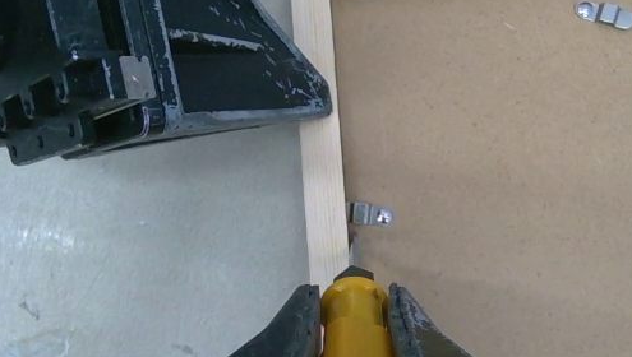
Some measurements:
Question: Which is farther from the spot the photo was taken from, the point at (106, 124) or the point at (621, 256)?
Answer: the point at (621, 256)

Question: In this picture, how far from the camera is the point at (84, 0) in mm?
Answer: 122 mm

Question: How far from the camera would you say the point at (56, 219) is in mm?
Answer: 233 mm

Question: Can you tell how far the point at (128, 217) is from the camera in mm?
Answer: 229 mm

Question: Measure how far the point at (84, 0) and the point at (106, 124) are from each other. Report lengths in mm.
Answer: 32 mm

